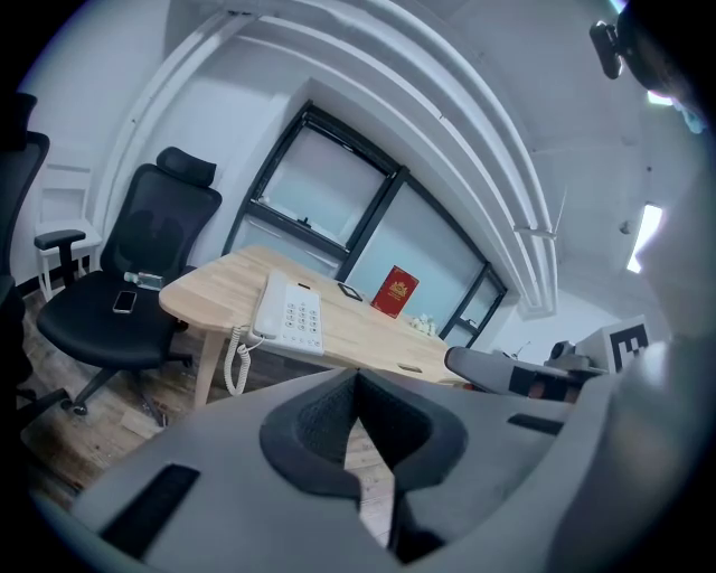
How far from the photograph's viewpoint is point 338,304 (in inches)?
27.49

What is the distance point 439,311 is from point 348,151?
6.301 feet

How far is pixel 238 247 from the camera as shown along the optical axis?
1.147m

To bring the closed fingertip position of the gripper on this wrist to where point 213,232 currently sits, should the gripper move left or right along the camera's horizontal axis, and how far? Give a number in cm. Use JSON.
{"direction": "left", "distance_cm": 85.9}

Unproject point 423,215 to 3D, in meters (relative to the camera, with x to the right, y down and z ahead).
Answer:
(0.613, -0.653, 1.449)

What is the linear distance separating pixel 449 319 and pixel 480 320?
77.2 cm

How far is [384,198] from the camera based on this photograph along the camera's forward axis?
4.128 ft

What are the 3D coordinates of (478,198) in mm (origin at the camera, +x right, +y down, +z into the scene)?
(1060, -764, 1203)

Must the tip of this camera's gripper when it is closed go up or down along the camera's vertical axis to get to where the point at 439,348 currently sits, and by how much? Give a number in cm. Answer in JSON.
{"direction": "down", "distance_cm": 31.4}

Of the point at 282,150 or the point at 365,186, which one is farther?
the point at 365,186

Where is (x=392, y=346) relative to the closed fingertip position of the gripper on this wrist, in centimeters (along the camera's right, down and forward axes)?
(12.1, 17.5, 49.3)

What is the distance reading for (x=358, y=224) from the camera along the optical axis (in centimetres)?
136.2

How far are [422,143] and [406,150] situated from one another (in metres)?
0.122

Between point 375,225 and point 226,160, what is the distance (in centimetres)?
111.1

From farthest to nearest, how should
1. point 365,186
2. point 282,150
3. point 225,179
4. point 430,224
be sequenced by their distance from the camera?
point 430,224 → point 365,186 → point 282,150 → point 225,179

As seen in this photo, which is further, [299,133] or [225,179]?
[299,133]

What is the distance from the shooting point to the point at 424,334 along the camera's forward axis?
1.015 metres

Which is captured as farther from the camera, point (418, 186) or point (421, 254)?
point (421, 254)

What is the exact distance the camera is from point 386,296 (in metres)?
0.940

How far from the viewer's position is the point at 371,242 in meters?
1.408

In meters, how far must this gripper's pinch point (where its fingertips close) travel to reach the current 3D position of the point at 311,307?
0.335

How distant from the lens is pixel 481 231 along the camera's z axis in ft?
4.527

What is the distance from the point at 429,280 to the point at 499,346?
1861 mm

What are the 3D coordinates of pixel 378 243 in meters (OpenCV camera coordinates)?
(0.183, -0.364, 1.429)

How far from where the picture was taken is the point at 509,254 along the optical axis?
1.520 meters

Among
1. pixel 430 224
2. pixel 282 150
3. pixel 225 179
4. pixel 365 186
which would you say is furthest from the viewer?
pixel 430 224

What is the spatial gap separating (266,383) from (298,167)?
150.7 cm
